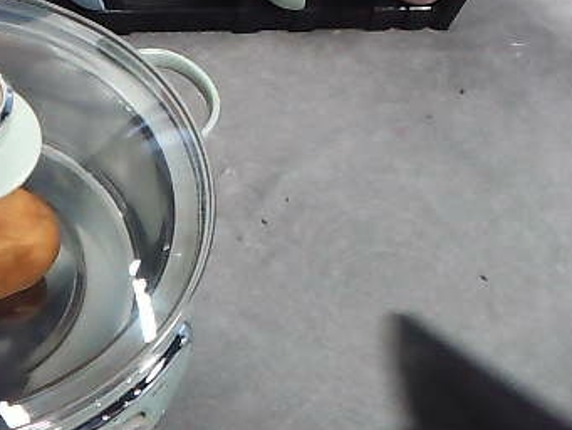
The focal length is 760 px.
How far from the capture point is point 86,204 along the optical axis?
1.505 feet

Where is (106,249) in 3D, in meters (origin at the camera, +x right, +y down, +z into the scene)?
(-0.107, 0.021, 0.451)

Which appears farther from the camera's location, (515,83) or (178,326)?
(515,83)

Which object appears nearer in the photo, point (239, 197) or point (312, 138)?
point (239, 197)

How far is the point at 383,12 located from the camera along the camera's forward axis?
2.258 feet

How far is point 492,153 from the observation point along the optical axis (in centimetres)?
65.4

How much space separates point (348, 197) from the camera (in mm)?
580

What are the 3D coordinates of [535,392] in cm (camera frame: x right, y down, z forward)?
(16.4, 11.6, 53.6)

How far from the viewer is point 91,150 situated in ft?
1.476

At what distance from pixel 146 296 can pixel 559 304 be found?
0.354 meters

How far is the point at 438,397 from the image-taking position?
104 mm

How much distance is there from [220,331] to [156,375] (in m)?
0.157

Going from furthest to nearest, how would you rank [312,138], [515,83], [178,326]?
[515,83]
[312,138]
[178,326]

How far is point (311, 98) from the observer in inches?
24.72

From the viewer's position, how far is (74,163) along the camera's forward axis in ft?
1.513

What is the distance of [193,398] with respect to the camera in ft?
1.504

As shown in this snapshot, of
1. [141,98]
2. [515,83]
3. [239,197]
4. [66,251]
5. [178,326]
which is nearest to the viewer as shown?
[178,326]

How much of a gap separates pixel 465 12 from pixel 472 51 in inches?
2.17

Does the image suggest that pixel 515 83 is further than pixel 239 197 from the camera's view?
Yes

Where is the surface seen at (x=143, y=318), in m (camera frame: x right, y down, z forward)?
(-0.063, 0.046, 0.338)

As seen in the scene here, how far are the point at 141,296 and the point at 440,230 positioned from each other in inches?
11.87

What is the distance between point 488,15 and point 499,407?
0.724 m

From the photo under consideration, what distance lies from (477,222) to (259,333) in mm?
210
